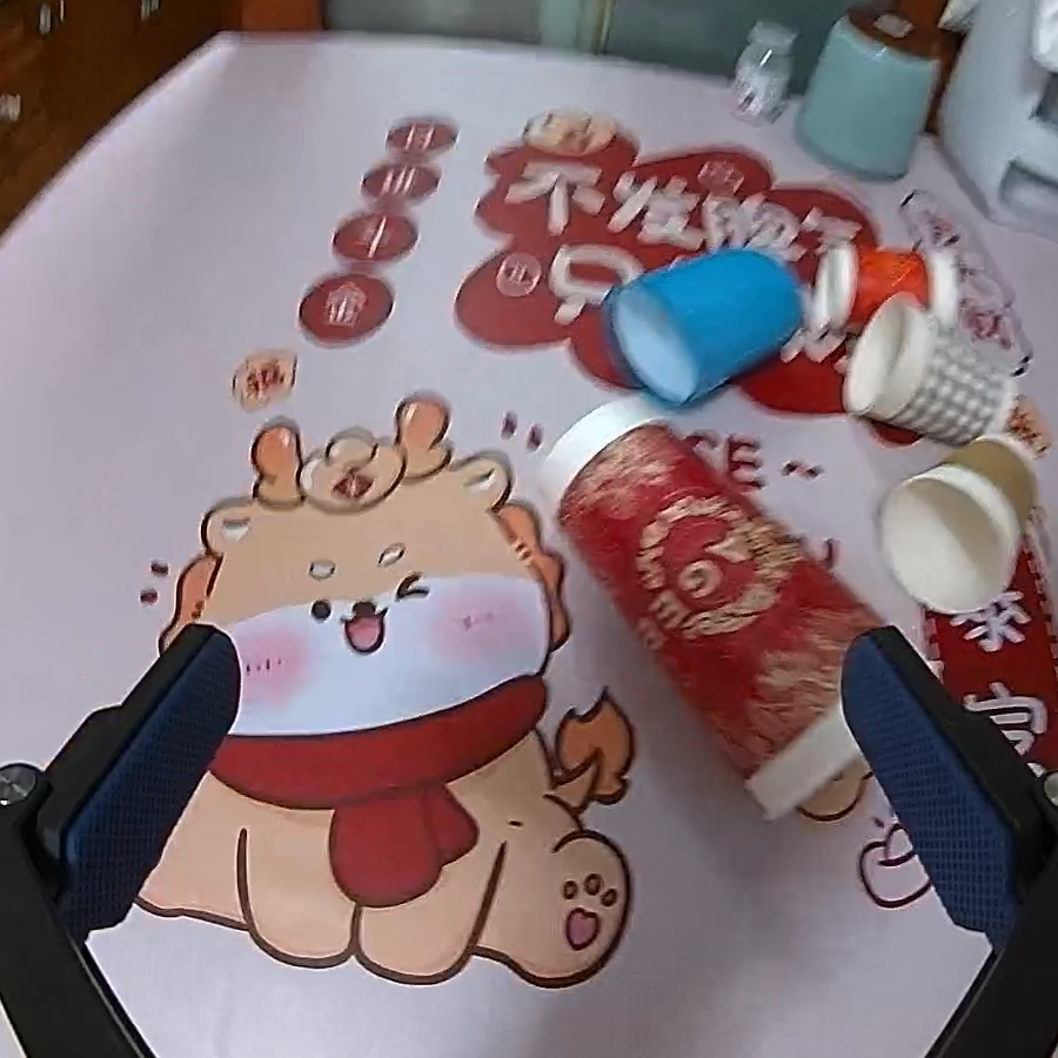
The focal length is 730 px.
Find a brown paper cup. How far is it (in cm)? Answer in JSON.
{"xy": [961, 515], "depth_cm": 29.6}
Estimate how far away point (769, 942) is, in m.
0.225
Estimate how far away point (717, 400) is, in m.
0.395
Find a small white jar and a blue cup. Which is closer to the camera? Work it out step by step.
Small white jar: at (767, 74), depth ≈ 58.2 cm
Blue cup: at (708, 327), depth ≈ 35.4 cm
Depths: 35.4 < 58.2
Closer to the camera: blue cup
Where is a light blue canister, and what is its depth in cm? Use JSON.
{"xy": [866, 98], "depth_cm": 51.8}
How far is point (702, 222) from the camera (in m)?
0.500
